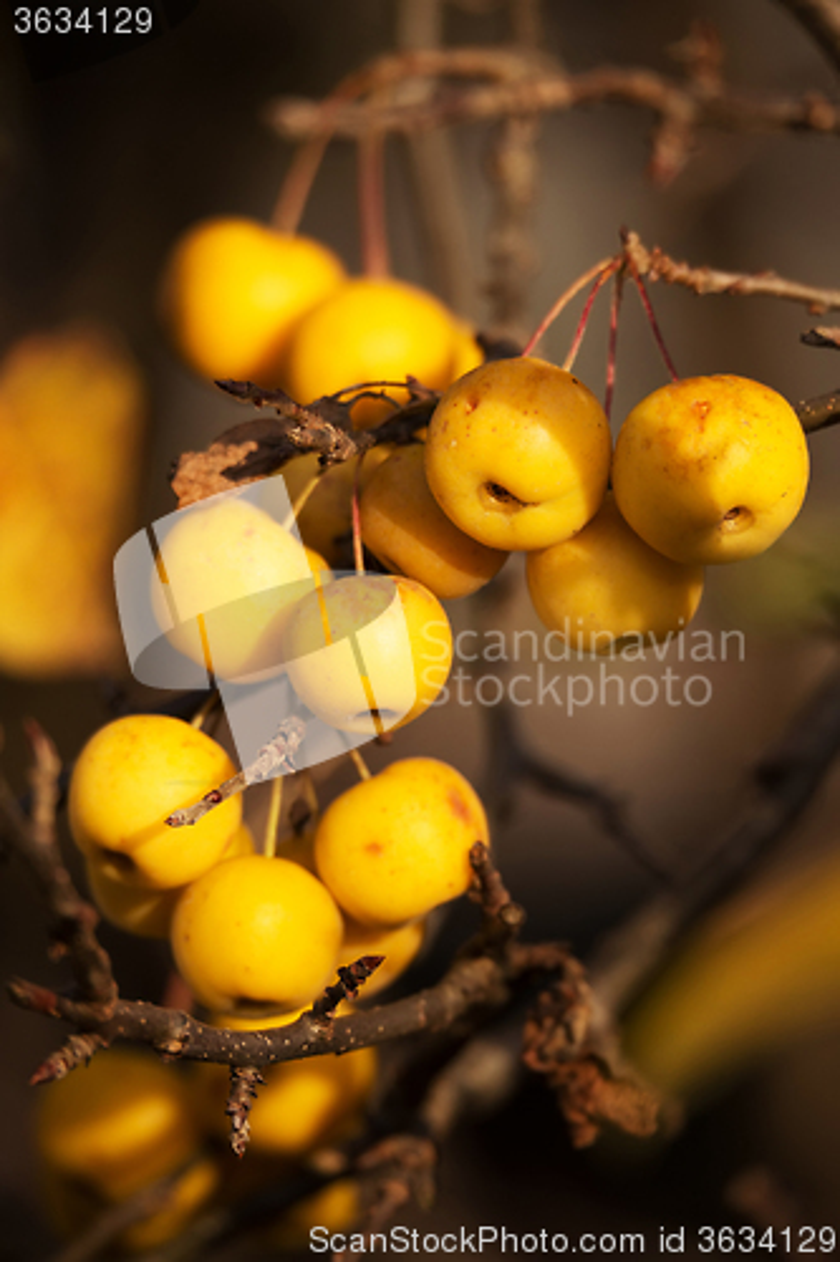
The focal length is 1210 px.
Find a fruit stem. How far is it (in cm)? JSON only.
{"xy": [611, 344], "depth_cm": 16.7}
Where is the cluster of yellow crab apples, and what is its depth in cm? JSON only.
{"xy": [298, 607], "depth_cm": 15.7}
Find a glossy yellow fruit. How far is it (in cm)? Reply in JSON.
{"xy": [710, 468], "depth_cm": 14.4}
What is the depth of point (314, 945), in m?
0.165
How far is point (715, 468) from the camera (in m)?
0.144
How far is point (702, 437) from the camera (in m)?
0.145
